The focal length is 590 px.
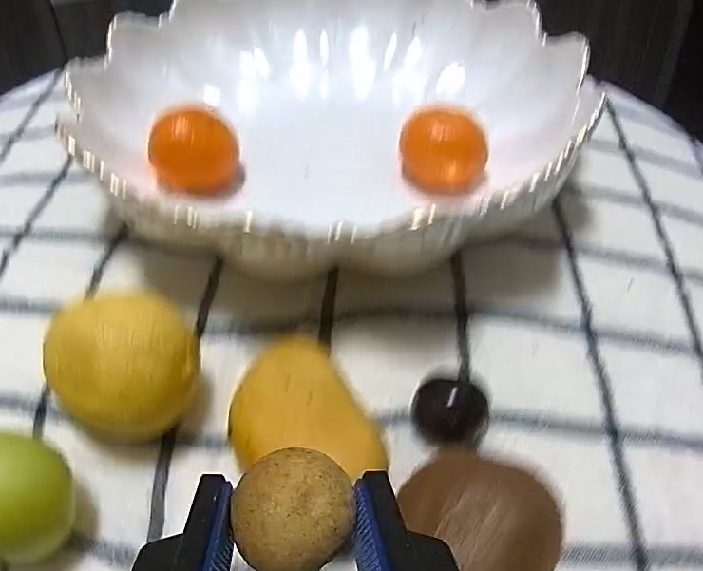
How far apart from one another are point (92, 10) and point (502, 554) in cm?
95.0

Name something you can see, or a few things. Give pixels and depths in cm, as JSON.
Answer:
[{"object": "brown kiwi", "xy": [487, 529], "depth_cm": 14.7}, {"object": "scalloped white bowl", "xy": [331, 244], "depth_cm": 21.2}, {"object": "yellow mango", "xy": [297, 410], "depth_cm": 18.8}, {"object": "lemon", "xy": [122, 365], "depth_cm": 18.4}, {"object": "round tan fruit", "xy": [293, 512], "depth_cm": 10.1}, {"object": "green fruit", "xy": [14, 507], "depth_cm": 15.3}]

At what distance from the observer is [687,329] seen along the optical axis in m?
0.254

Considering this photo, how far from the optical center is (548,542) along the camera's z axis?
0.493 feet

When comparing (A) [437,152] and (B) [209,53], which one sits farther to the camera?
(B) [209,53]

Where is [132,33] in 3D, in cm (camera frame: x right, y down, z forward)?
(-13.4, -16.3, 32.9)

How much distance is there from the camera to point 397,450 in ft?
0.702

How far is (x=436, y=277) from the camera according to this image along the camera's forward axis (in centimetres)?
27.3

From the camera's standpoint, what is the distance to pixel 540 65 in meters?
0.317

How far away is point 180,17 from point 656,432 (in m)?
0.367

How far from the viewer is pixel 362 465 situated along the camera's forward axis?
0.579ft

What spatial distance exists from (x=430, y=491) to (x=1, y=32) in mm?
1033

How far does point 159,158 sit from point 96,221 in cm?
5.8

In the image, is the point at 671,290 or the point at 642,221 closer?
the point at 671,290

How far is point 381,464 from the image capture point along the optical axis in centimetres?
18.2

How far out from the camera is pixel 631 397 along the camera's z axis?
229 mm

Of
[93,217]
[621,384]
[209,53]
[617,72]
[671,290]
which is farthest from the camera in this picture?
[617,72]

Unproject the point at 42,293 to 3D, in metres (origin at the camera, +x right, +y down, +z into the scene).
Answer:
(-0.153, 0.002, 0.263)
